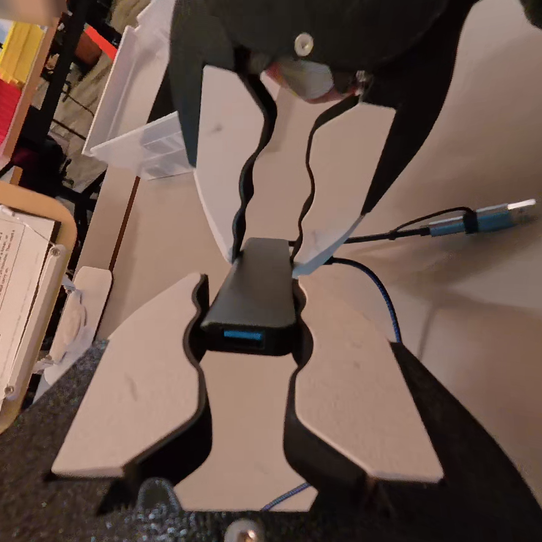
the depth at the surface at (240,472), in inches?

roughly 10.7 in

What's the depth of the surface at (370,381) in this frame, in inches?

roughly 3.1 in

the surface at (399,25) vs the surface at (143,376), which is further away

the surface at (399,25)

